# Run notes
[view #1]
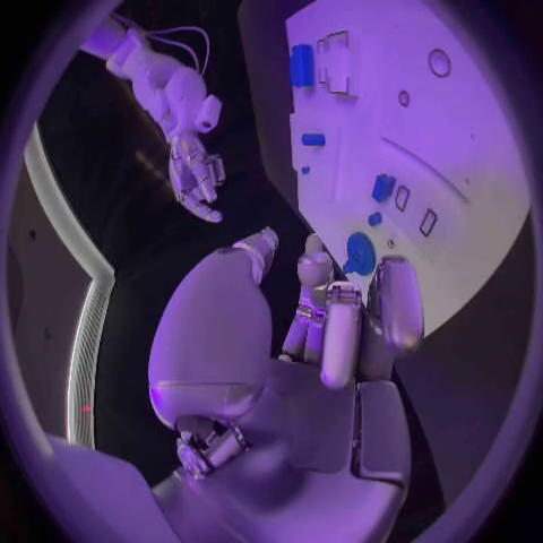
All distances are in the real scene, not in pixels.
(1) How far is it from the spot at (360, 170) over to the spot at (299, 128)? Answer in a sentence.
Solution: The distance from the spot at (360, 170) to the spot at (299, 128) is 14.7 centimeters.
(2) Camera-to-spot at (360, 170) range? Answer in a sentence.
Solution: The depth of the spot at (360, 170) is 16.3 centimeters.
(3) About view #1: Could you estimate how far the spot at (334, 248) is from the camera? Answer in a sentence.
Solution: The spot at (334, 248) sits 30.1 centimeters from the camera.
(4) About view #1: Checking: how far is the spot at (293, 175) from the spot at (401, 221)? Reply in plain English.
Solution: Straight-line distance, the spot at (293, 175) to the spot at (401, 221): 29.4 centimeters.
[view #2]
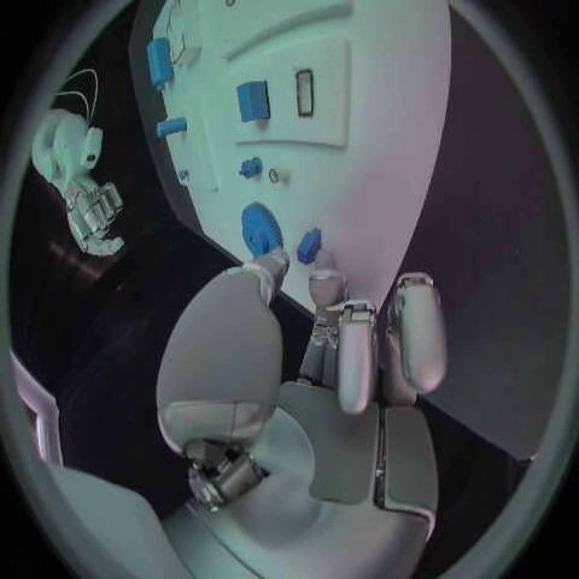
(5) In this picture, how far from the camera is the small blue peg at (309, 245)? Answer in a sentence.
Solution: The depth of the small blue peg at (309, 245) is 13.0 centimeters.
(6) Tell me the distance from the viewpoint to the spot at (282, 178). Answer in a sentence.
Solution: The spot at (282, 178) lies at roughly 12.9 centimeters from the camera.
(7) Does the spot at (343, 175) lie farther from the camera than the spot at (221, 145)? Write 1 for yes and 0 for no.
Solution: 0
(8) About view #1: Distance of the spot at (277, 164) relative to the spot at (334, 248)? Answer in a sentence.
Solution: Measured in 3D, the distance from the spot at (334, 248) to the spot at (277, 164) is 28.5 centimeters.
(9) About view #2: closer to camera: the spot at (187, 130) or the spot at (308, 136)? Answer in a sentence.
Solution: For the spot at (187, 130) versus the spot at (308, 136), closer to the camera is the spot at (308, 136).
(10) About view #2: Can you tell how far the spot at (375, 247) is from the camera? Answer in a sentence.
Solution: The range from the camera to the spot at (375, 247) is 11.0 centimeters.
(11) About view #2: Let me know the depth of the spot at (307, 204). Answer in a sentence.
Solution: The spot at (307, 204) sits 13.0 centimeters from the camera.
